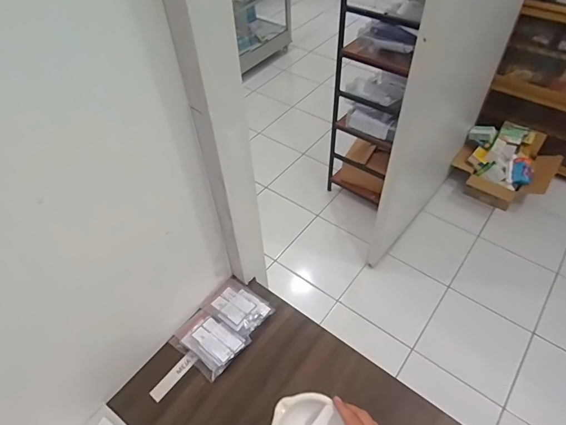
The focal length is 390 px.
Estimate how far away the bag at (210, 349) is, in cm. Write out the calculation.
Edges: (187, 320), (231, 361)
Physical size: about 9.3 cm
Size in the image = sqrt((231 - 187)^2 + (361 - 320)^2) = 60 px
Depth = focal length * physical size / size in the image = 390 * 9.3 / 60 = 60.5 cm
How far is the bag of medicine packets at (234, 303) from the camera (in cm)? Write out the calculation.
Edges: (215, 290), (261, 324)
Physical size: about 9.1 cm
Size in the image = sqrt((261 - 215)^2 + (324 - 290)^2) = 57 px
Depth = focal length * physical size / size in the image = 390 * 9.1 / 57 = 62.3 cm
